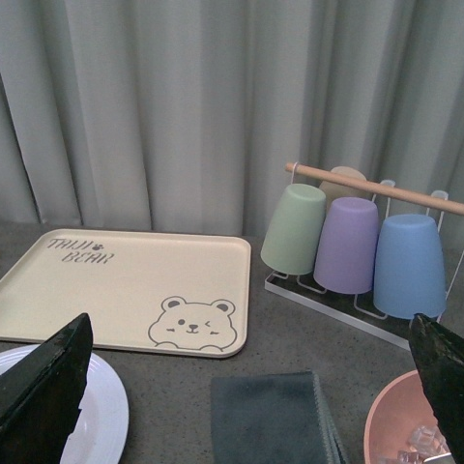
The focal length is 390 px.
**Would rotating the camera to the left push the plate at <98, 439> further from the centre of view?**
no

**In a list sorted by decreasing x-coordinate, would an object exactly at the image centre come before or after the plate at <98, 439>?**
before

